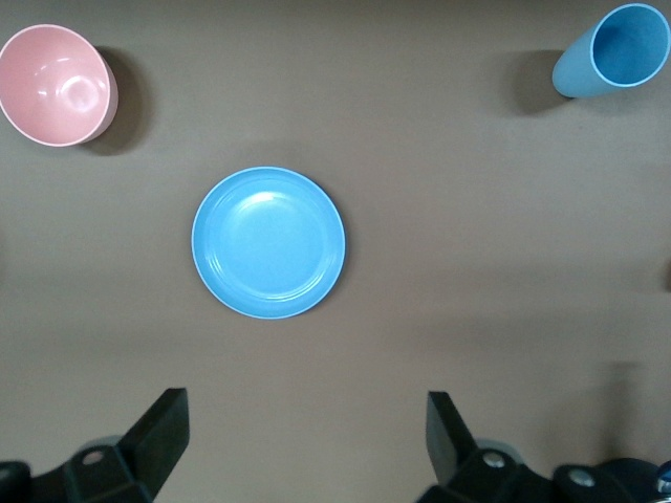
- Is the blue plate @ (269, 242) small enough across to fit a 0.11 meters opening? Answer yes or no.
- no
- Length of the straight line joining the pink bowl @ (56, 84) and the blue plate @ (269, 242)? No need to be exact.
- 0.33 meters
